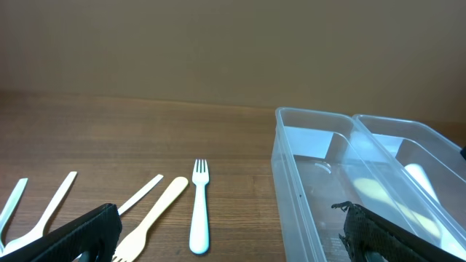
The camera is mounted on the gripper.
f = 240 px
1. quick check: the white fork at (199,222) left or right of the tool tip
left
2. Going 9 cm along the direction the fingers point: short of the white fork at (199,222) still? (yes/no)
yes
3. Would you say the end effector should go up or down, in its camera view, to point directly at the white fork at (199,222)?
down
